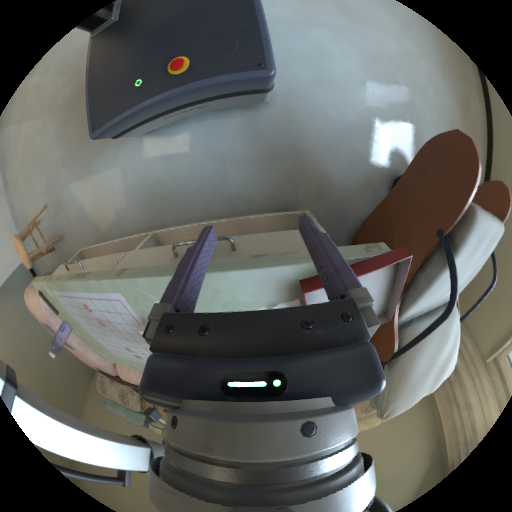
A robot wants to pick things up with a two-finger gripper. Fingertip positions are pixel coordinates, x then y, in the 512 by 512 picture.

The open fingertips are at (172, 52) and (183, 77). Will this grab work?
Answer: Yes

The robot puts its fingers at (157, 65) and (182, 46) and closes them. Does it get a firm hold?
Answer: No

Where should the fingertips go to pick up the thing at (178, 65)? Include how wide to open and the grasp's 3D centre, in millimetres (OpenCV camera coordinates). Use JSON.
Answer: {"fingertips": [[161, 77], [195, 54]], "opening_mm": 84, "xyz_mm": [-157, -383, 175]}

